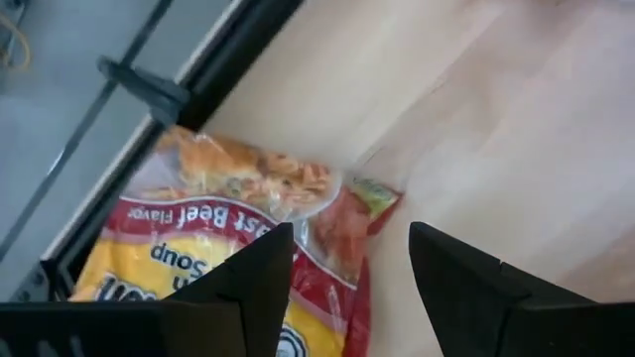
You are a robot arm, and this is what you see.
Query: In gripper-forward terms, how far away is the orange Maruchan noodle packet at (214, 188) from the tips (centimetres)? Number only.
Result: 5.5
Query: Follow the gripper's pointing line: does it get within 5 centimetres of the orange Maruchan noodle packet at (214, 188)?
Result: No.
